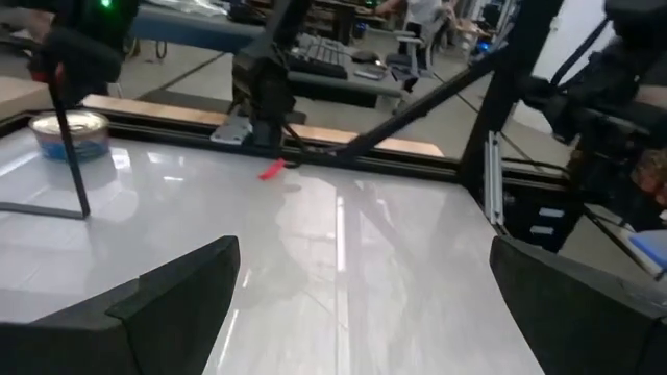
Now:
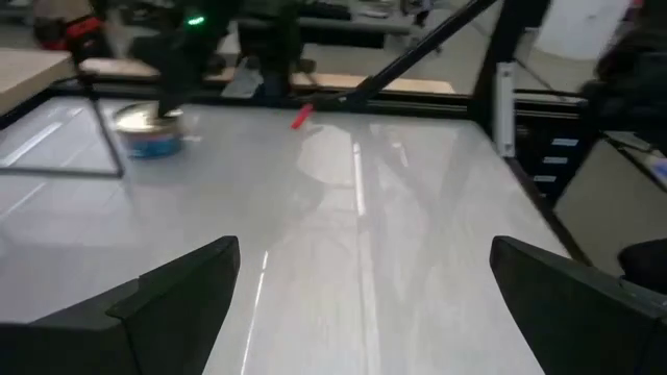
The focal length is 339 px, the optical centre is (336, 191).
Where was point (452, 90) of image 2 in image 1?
[441, 153]
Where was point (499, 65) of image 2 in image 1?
[489, 133]
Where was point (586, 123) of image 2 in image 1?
[570, 195]
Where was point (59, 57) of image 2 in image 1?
[38, 86]
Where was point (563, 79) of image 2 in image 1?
[543, 152]
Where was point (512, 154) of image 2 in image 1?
[501, 221]
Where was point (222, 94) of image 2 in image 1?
[211, 138]
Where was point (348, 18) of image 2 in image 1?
[344, 77]
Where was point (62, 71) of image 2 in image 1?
[41, 101]
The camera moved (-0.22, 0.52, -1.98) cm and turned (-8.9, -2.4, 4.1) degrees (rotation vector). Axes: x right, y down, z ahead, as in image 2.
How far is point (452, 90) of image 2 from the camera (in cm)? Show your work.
Same point in image 1: (441, 153)
Lens distortion: small
Corrected for the turn = (441, 153) rotated by (8.9, 2.4, -4.1) degrees = (455, 89)
Shift in x = 455 − 452 = 3 px, too small to triangulate
Estimated depth ≈ 66.4 cm
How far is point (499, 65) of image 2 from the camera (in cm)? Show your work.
Same point in image 1: (489, 133)
Lens distortion: small
Corrected for the turn = (489, 133) rotated by (8.9, 2.4, -4.1) degrees = (507, 63)
Shift in x = 507 − 499 = 8 px, too small to triangulate
Estimated depth ≈ 53.8 cm
